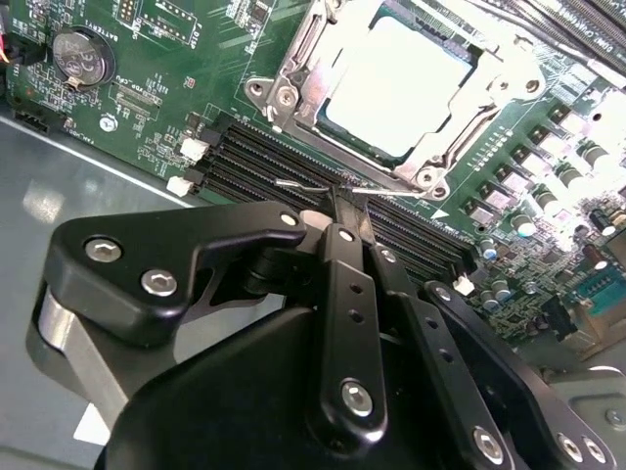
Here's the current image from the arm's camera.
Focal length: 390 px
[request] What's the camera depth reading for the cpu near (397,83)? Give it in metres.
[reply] 0.146 m
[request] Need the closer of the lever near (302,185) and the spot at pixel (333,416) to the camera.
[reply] the spot at pixel (333,416)
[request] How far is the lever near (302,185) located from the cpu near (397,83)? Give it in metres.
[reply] 0.062 m
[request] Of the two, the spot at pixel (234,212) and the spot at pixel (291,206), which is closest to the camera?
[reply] the spot at pixel (234,212)
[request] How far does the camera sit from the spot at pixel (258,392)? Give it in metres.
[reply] 0.066 m
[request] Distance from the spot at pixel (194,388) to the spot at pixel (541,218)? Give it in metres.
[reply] 0.183 m
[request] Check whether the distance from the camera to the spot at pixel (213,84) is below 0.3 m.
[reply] yes
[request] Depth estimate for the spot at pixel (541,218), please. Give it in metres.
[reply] 0.186 m
